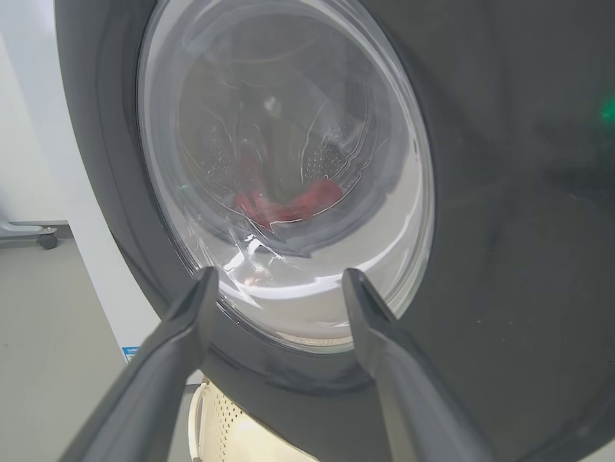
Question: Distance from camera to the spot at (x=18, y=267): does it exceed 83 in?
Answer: no

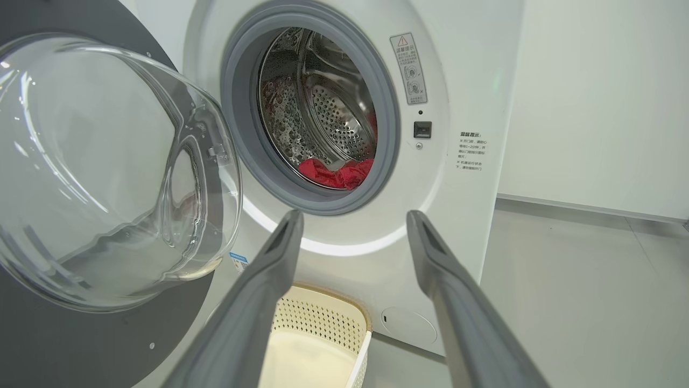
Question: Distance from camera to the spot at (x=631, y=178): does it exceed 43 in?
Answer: no

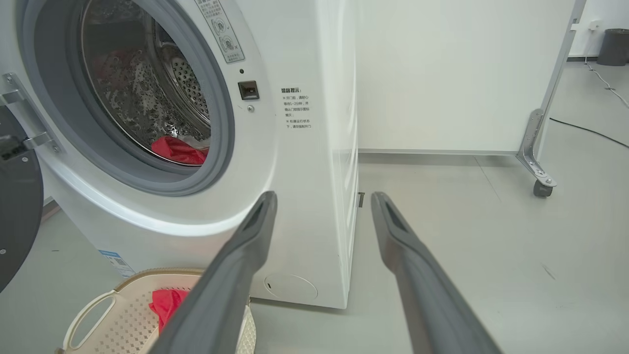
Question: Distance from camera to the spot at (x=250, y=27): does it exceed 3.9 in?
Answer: yes

